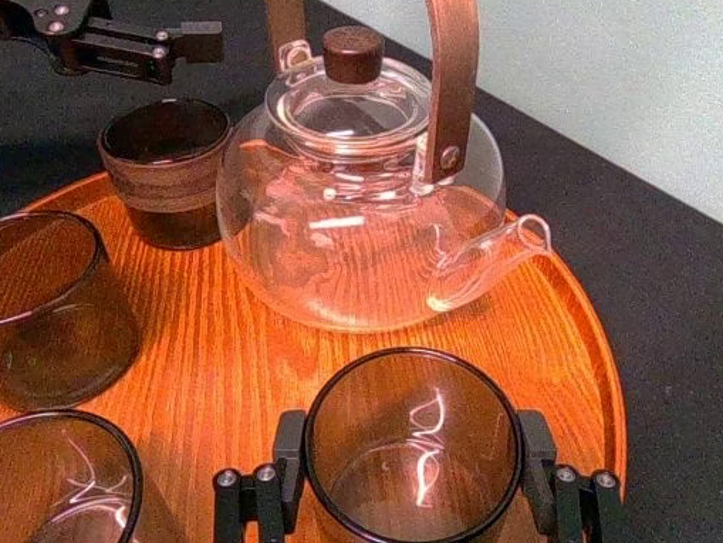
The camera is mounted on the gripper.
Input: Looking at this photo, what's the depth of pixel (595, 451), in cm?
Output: 22.0 centimetres.
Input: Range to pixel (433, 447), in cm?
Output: 20.3 centimetres.
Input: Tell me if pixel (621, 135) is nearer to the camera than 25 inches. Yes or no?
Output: Yes.
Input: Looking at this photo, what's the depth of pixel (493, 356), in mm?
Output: 259 millimetres.
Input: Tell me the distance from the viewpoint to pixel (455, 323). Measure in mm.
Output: 274 millimetres.
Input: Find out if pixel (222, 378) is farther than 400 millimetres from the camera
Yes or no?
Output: No.
